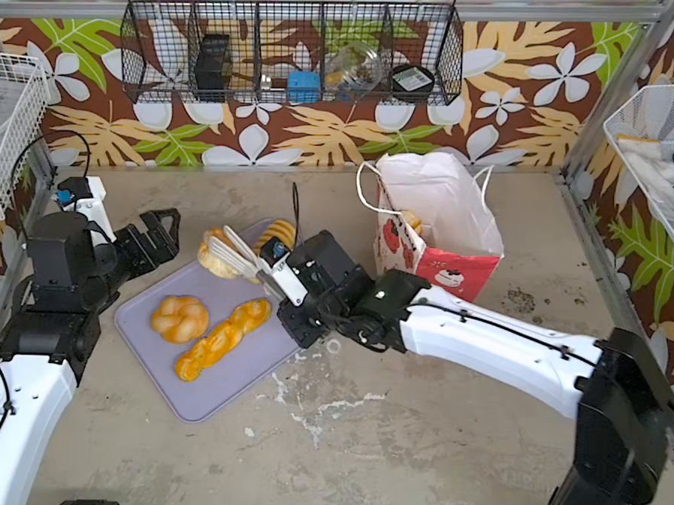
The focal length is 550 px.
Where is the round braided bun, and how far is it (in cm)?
(177, 320), 96.3 cm
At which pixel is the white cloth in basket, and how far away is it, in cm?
(653, 164), 86.6 cm
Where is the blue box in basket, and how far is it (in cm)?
(303, 87), 97.0 cm
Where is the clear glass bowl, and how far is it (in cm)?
(358, 74), 97.1 cm
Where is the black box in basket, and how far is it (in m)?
(211, 63), 1.028 m
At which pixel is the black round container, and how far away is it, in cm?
(411, 80), 97.5 cm
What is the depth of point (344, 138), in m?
1.217
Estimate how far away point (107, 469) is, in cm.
83.4
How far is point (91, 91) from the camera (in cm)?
111.9
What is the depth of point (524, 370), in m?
0.492
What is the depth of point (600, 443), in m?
0.446
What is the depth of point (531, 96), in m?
1.133
